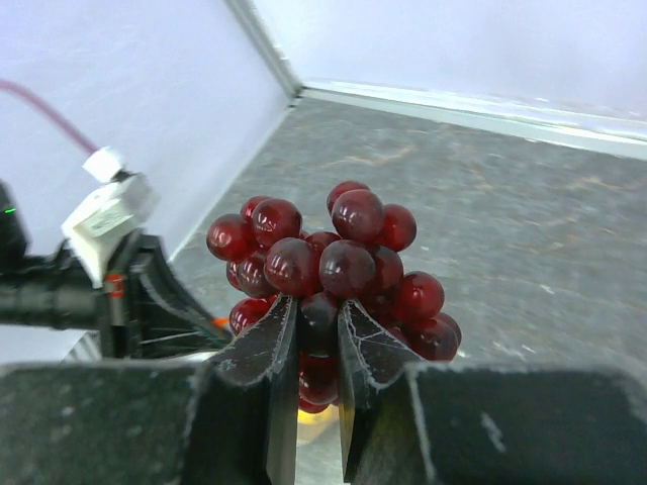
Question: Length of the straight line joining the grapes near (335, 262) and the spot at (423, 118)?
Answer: approx 64.7 cm

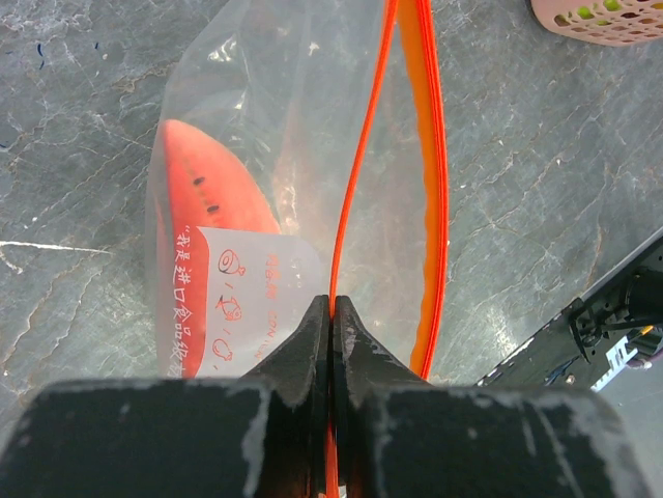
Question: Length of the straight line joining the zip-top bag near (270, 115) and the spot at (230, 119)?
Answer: approx 3.0 cm

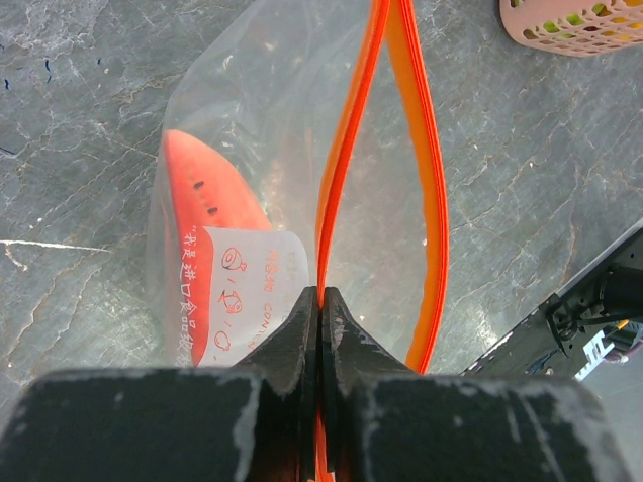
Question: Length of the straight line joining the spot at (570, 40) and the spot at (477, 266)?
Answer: approx 23.1 cm

